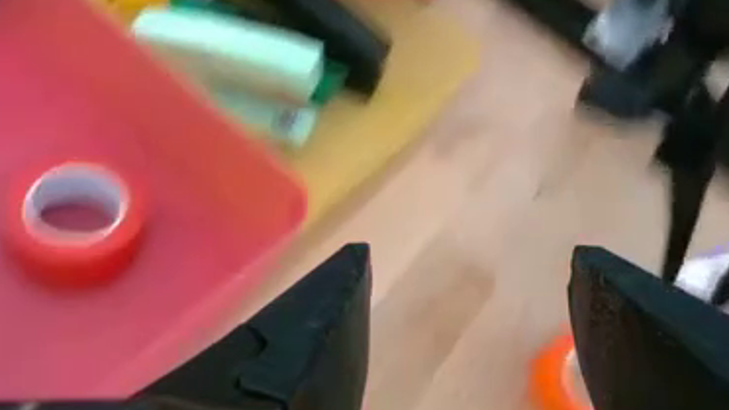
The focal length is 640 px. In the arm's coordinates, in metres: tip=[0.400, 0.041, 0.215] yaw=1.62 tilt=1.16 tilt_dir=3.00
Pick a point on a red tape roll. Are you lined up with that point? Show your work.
Red tape roll: at (73, 257)
Spot straight below the gripper: below the image
Error right in the image ≈ -0.090 m
Error up in the image ≈ 0.102 m
Image right, in the arm's axes = (cos(yaw), sin(yaw)) = (cos(1.62), sin(1.62)) = (-0.049, 0.999)
Image up, in the arm's axes = (-sin(yaw), cos(yaw)) = (-0.999, -0.049)
Move = error right · image right + error up · image up = -0.090 · (-0.049, 0.999) + 0.102 · (-0.999, -0.049) = (-0.097, -0.095) m
Target = tip + move = (0.400, 0.041) + (-0.097, -0.095) = (0.303, -0.054) m
Length of the move = √((-0.097)² + (-0.095)²) = 0.136 m
Lined up (within 0.02 m)? 0.136 ≥ 0.02, so no
